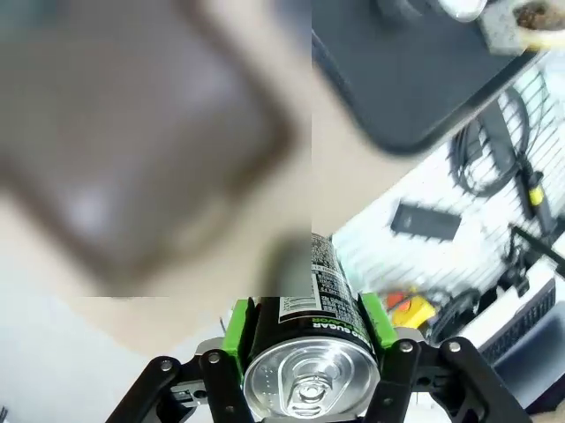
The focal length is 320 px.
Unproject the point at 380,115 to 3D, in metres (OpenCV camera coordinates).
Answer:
(0.103, -0.106, 0.318)

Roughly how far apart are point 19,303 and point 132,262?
0.234 m

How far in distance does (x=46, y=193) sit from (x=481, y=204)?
0.738 m

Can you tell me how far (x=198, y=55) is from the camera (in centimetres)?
26.6

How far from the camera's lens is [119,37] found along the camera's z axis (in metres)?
0.243

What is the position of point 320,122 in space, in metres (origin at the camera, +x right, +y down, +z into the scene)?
(0.039, -0.094, 0.313)

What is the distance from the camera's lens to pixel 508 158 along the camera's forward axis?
530 millimetres

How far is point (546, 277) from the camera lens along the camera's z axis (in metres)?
0.652

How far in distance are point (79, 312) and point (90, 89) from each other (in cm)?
30.0

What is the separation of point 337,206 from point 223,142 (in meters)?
0.144

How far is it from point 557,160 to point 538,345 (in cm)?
56.9

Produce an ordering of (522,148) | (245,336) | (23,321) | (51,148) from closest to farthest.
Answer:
(245,336)
(51,148)
(23,321)
(522,148)

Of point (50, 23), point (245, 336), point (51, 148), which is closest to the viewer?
point (245, 336)

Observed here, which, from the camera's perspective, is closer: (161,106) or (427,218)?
(161,106)

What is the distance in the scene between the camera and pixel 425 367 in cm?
9.0

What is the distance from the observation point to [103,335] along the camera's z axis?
39.5 cm

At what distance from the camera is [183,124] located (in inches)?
11.52

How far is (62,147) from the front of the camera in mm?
278

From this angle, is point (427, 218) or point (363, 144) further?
point (427, 218)

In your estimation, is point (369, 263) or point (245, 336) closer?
point (245, 336)

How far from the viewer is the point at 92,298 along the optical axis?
1.194 feet

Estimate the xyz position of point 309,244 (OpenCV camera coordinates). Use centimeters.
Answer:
(1.3, 1.4, 15.8)

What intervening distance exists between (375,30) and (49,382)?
2.553ft
